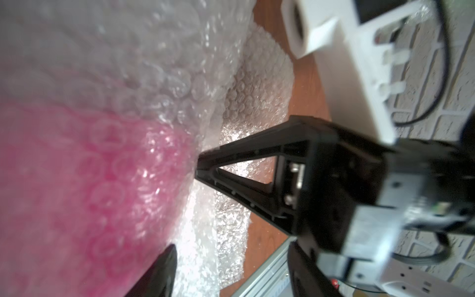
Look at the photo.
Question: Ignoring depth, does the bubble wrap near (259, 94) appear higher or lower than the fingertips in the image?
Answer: higher

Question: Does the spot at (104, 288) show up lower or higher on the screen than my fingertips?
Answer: lower

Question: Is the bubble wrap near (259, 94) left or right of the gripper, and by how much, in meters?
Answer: 0.030 meters right

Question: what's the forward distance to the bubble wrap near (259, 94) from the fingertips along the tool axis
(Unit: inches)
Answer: 5.6 inches

